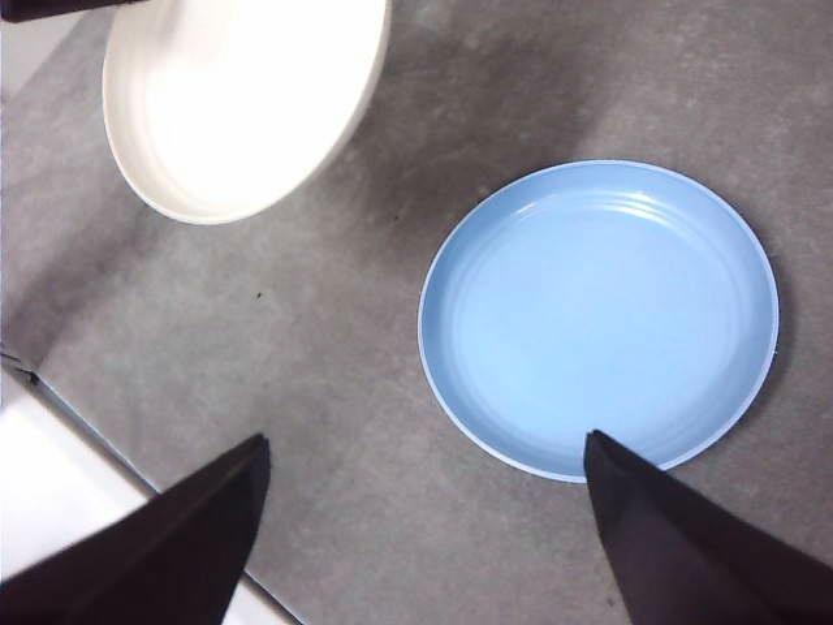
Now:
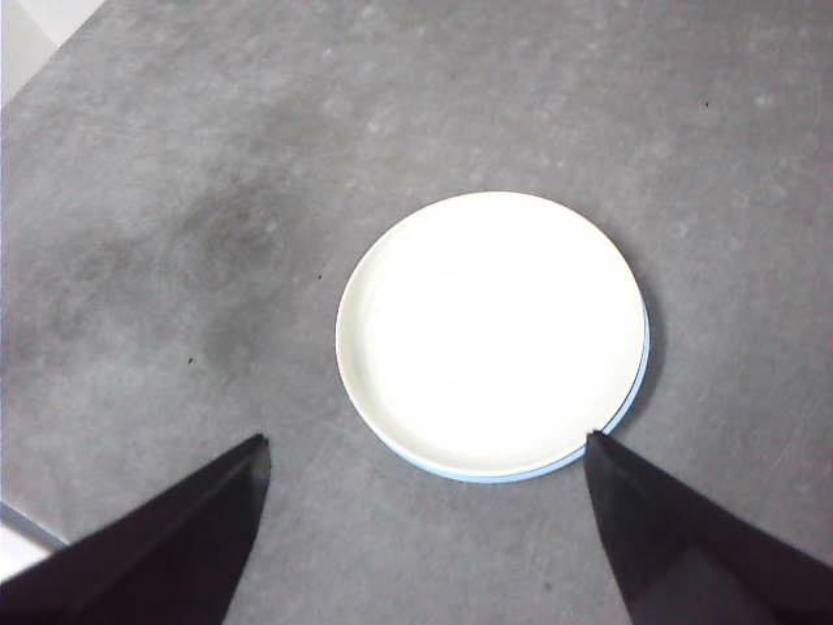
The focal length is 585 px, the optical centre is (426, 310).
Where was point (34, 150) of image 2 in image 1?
hidden
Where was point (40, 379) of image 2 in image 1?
[117, 296]
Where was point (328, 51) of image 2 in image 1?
out of view
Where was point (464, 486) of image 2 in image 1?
[528, 476]
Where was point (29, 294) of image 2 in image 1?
[110, 207]
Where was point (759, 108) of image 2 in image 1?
out of view
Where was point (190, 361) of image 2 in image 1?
[259, 295]
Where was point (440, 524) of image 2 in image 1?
[499, 511]
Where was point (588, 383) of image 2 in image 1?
[691, 381]
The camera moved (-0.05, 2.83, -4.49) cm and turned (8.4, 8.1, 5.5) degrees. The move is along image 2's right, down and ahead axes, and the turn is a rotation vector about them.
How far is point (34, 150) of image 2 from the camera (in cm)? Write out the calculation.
In image 1: hidden, so can't triangulate
Depth by eye ≈ 66.7 cm
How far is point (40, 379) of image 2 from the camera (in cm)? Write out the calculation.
In image 1: (117, 296)
Lens distortion: small
Corrected for the turn = (117, 296) rotated by (-8.4, -8.1, -5.5) degrees = (2, 422)
Shift in y = 422 - 379 = 43 px
Pixels from centre = 422 - 310 = 112 px
Depth = (focal length * move down - pixels from centre * move ahead) / shift = (585 * 2.83 - 112 * (-4.49)) / 43 = (1655.55 - (-502.88)) / 43 = 2158.43 / 43 = 50.2 cm
